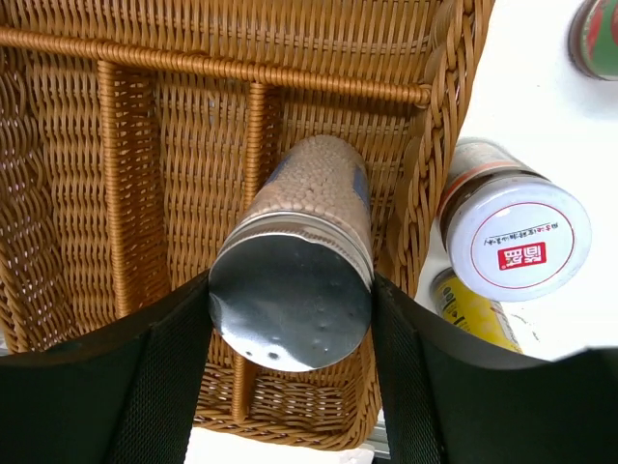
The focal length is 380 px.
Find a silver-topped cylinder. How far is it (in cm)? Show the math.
Location: (290, 300)
Endpoints: (218, 254), (371, 254)
Size in pixels = 371 - 218 = 153 px
Physical size: about 5.0 cm
Depth = focal length * physical size / size in pixels = 380 * 5.0 / 153 = 12.4 cm
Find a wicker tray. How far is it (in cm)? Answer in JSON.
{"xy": [145, 145], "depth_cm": 24.8}
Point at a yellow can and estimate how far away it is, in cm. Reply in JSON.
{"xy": [473, 309], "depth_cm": 24.0}
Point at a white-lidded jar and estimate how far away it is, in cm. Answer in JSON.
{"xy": [517, 237], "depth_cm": 17.1}
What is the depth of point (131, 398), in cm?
7.6
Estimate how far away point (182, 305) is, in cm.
10.6
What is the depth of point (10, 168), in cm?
25.5
